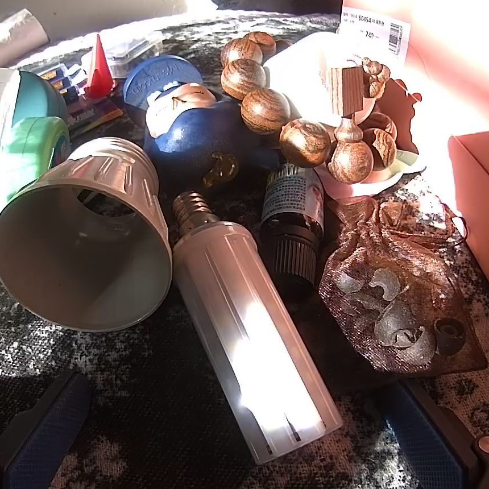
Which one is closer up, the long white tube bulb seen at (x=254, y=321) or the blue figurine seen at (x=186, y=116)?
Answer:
long white tube bulb
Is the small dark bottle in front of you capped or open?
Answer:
Capped.
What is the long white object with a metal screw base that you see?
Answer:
It is a tube-shaped light bulb.
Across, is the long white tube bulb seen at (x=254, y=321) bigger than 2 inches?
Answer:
Nope
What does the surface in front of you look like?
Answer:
It is covered with a mottled black and whitish patterned fabric.
